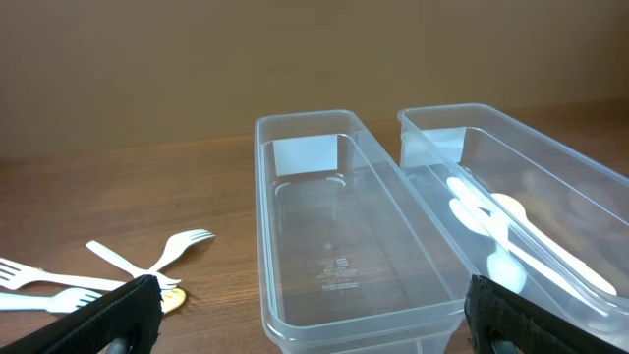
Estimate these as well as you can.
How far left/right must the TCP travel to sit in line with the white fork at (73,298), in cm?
22.1cm left.

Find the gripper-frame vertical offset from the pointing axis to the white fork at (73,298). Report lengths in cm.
That's 15.4cm down, gripper frame.

